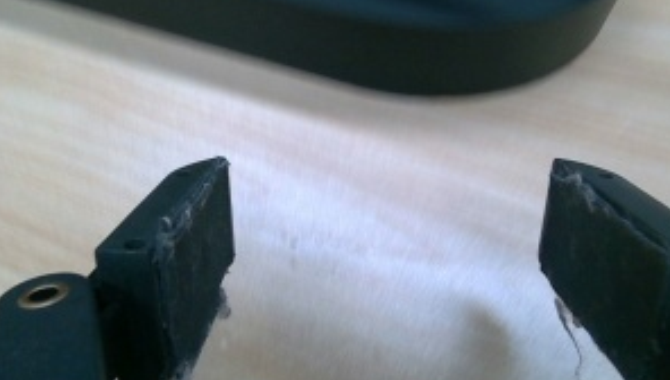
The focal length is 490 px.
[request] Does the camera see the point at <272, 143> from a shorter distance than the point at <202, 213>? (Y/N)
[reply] N.
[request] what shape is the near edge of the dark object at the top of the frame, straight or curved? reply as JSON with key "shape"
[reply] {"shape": "curved"}
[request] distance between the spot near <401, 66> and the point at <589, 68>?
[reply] ~6.8 centimetres.
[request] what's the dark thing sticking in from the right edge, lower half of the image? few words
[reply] a gripper finger
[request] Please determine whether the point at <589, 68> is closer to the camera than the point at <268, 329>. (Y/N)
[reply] N.
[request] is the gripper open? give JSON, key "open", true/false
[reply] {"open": true}
